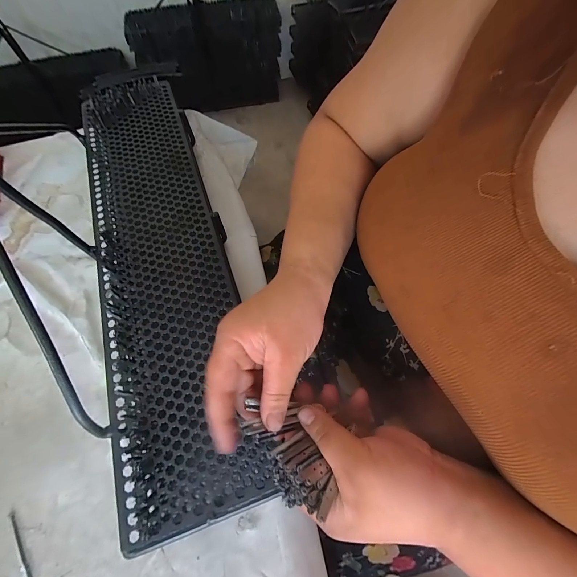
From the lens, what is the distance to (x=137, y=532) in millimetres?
228

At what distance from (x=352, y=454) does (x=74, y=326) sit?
371 millimetres

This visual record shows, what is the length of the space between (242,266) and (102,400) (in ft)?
0.776

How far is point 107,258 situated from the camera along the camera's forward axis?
0.333m

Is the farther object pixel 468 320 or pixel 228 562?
pixel 228 562

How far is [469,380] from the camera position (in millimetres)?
195

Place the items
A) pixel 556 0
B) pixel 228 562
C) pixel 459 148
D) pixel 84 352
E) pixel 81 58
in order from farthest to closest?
pixel 81 58 → pixel 84 352 → pixel 228 562 → pixel 459 148 → pixel 556 0

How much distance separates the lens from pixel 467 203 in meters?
0.181

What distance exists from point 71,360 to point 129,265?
144 millimetres

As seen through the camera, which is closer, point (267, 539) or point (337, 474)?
point (337, 474)

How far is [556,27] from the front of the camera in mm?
141

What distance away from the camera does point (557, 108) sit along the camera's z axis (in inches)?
5.78

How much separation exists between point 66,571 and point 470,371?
40.5 cm

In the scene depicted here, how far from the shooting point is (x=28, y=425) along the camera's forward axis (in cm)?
32.1

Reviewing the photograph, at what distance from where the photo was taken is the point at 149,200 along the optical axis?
37.1cm

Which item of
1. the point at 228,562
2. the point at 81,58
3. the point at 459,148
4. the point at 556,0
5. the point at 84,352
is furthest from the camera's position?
the point at 81,58

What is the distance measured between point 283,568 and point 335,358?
0.201 m

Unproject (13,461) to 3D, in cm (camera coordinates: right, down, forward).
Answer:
(-29.6, 18.6, 30.6)

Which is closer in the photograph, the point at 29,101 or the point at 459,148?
the point at 459,148

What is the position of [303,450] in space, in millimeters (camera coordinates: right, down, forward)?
(11, 120, 210)

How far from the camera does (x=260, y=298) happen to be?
0.228 meters

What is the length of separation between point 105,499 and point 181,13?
5.048ft

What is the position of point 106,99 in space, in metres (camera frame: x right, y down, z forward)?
(-0.278, -0.288, 0.435)
